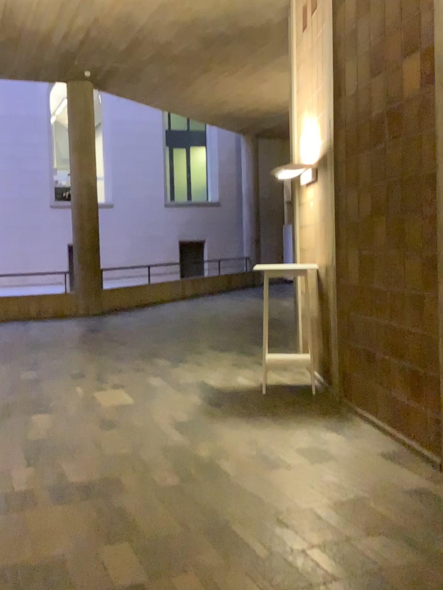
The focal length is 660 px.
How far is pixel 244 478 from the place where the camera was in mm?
3928

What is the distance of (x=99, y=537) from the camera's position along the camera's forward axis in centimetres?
318

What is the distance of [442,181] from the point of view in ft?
12.5

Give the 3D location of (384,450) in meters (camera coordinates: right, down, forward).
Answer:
(1.06, 1.01, 4.39)

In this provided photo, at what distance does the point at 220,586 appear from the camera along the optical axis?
2.73 meters

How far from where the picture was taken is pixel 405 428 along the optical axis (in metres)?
4.53

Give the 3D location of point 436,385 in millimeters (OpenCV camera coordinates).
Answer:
(1294, 545, 4035)

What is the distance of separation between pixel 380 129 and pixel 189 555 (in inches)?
124

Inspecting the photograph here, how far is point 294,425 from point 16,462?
198cm

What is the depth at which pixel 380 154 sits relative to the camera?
4.71m

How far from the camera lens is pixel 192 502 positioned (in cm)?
358

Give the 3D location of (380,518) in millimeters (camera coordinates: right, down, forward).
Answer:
(793, 1111, 3362)

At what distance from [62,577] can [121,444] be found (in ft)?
5.75

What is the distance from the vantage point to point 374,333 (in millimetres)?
4992

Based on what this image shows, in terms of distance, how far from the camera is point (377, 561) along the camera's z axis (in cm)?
292

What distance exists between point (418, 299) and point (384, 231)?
0.69 m
